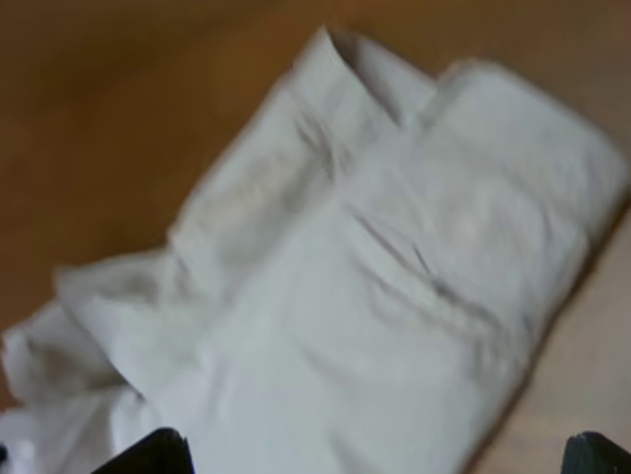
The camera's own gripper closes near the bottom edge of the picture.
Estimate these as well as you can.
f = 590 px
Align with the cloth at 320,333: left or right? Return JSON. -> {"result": "left"}
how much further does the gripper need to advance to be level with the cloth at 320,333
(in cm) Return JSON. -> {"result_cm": 18.9}
